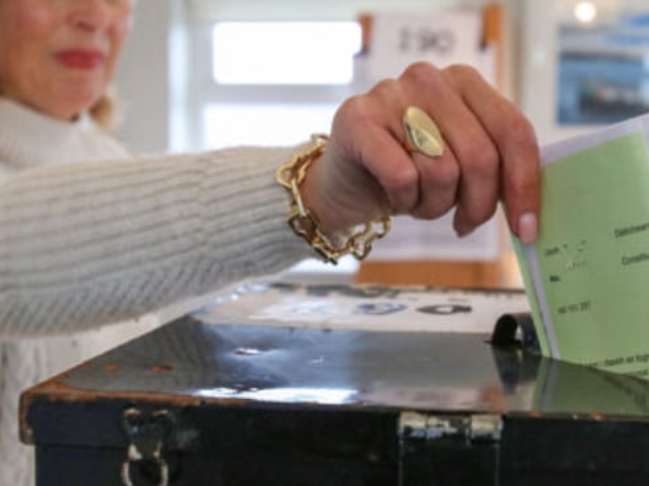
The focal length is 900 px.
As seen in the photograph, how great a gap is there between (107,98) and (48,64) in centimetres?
25

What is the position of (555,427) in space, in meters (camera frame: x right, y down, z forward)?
(0.11, 0.08, 0.41)

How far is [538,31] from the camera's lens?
2.83m

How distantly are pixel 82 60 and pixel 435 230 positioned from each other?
172cm

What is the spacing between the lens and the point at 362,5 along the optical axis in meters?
3.03

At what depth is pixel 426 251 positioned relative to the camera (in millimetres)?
2583

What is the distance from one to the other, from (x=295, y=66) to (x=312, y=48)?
9 cm

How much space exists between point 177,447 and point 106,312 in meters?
0.17

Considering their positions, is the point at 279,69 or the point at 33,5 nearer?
the point at 33,5

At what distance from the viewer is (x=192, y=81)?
3.24 m

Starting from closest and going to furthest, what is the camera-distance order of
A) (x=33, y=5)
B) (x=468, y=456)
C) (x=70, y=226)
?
(x=468, y=456) → (x=70, y=226) → (x=33, y=5)

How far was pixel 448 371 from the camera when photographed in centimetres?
50

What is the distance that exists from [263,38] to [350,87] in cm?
38

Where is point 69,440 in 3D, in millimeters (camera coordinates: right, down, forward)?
(-125, 97, 461)

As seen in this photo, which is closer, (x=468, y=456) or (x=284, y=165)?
(x=468, y=456)

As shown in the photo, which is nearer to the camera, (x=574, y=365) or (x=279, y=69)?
(x=574, y=365)

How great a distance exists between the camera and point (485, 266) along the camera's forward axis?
101 inches

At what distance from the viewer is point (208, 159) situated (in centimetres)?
57

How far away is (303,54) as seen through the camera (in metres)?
3.13

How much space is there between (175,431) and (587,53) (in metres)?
2.64

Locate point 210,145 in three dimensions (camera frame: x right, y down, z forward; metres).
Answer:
(-0.40, -0.34, 3.23)

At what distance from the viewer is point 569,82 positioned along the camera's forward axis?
2.85 meters

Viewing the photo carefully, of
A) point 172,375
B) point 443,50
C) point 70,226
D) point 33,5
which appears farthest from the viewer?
point 443,50
